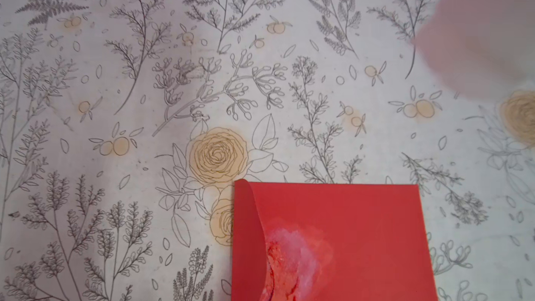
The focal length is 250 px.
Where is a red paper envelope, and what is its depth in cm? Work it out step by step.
Position in the image: (332, 268)
Endpoints: (231, 293), (436, 293)
Size in the image = 436 − 231 = 205 px
Real size ≈ 10.6 cm
Distance = focal length × real size ÷ size in the image = 250 × 10.6 ÷ 205 = 12.9 cm
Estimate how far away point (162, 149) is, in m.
0.160
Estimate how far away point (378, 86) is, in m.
0.169
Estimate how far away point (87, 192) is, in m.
0.153
